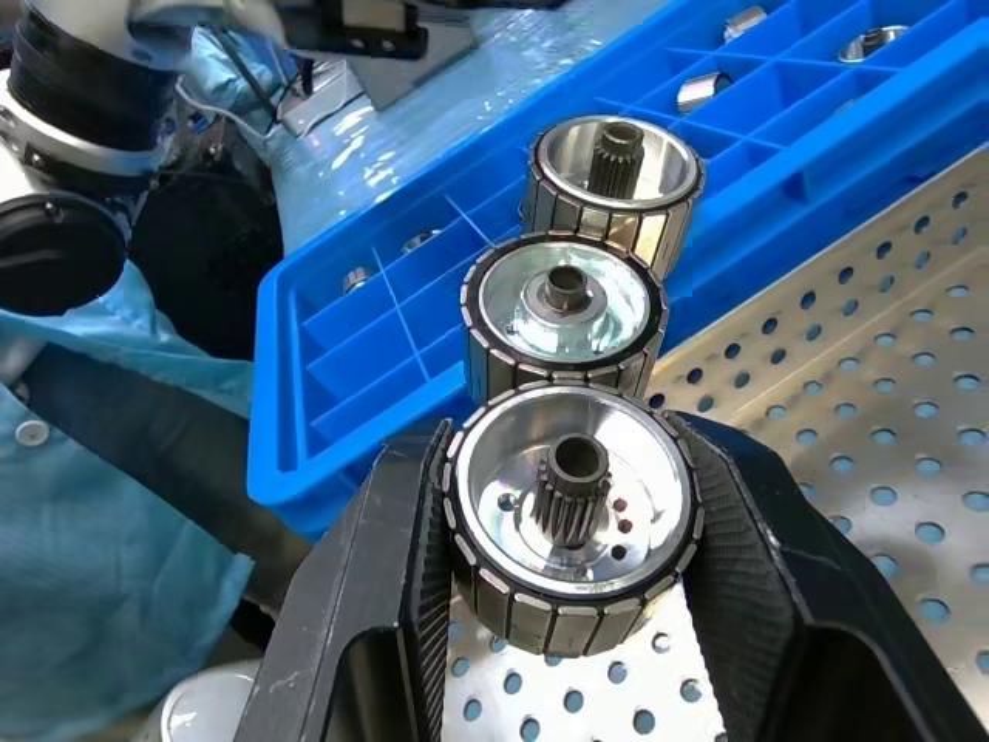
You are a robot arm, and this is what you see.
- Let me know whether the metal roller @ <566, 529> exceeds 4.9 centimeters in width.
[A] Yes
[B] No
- B
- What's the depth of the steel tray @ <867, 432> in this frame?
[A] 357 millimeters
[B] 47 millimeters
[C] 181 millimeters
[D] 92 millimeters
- C
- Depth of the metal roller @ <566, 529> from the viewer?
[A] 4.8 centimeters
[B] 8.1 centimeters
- B
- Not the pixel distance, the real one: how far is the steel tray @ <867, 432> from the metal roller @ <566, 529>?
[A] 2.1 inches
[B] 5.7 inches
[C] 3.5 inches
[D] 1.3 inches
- B
